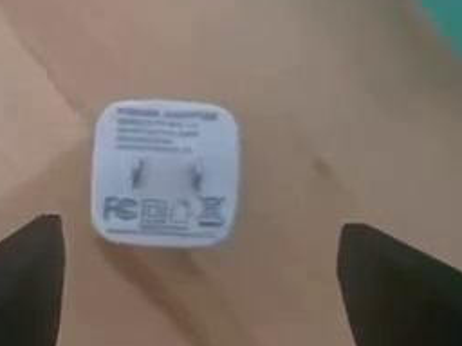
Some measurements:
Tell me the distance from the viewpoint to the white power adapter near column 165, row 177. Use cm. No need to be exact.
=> Around 13 cm.
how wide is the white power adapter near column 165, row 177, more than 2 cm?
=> Yes.
